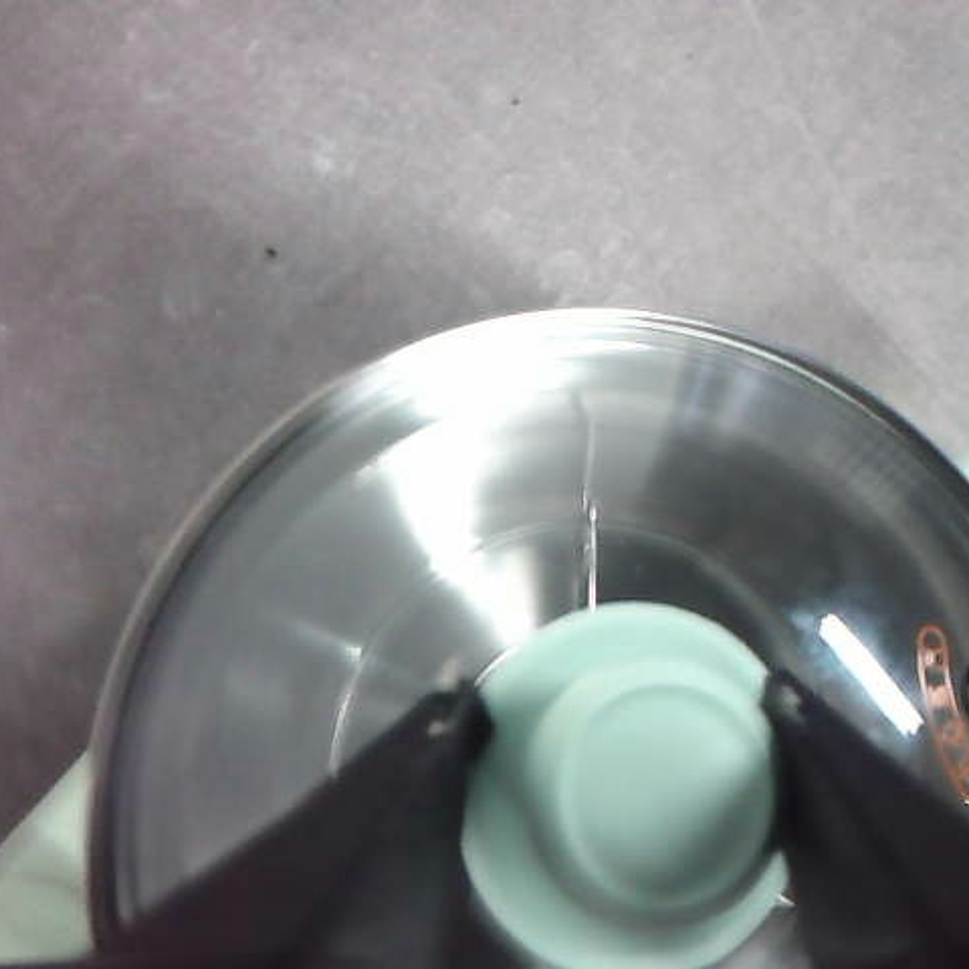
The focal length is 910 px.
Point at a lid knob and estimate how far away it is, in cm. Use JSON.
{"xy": [634, 764], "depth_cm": 10.5}
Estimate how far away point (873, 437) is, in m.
0.165
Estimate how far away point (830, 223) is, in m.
0.339
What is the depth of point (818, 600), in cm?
17.0
